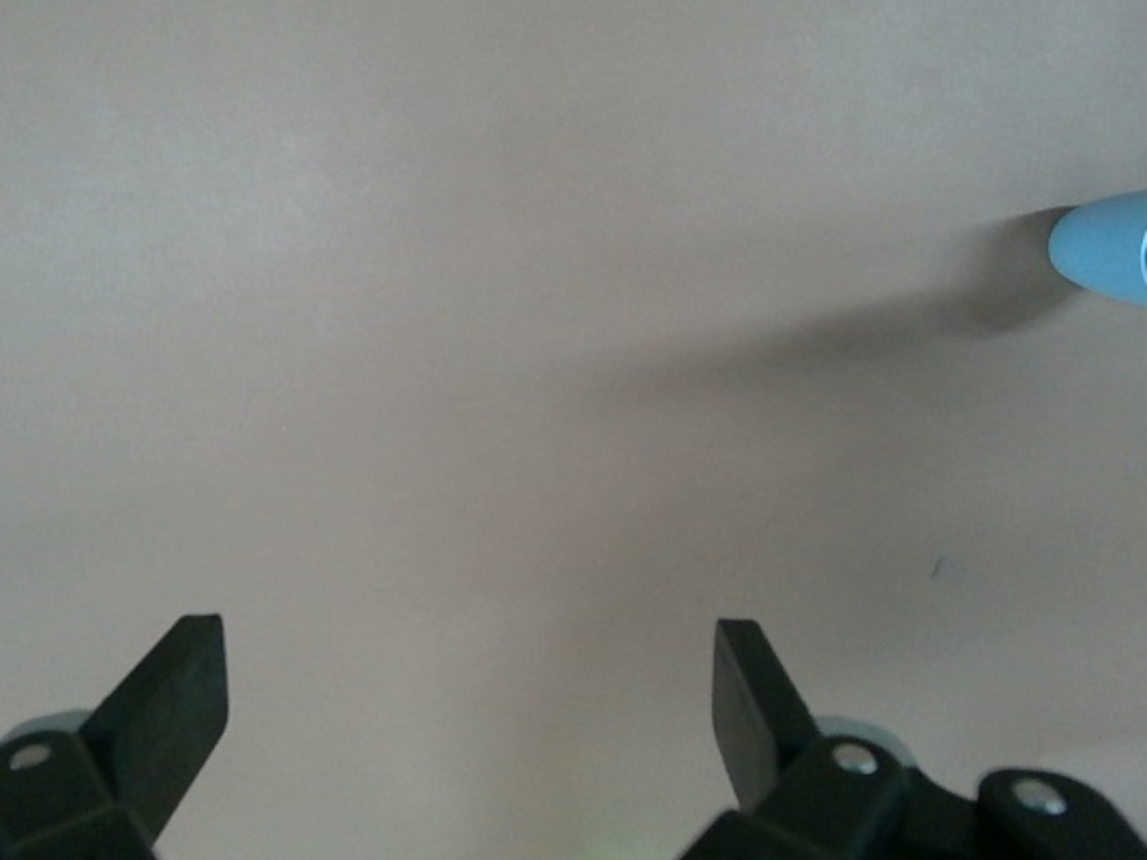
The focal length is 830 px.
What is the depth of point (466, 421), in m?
0.60
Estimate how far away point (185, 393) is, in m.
0.59
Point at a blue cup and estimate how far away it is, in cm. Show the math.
Location: (1133, 247)
Edges: (1124, 194), (1124, 301)
Apparent size = 301 - 194 = 107 px
True size ~ 6.7 cm
Depth = focal length * true size / apparent size = 830 * 6.7 / 107 = 52.0 cm
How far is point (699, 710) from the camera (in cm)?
64.4
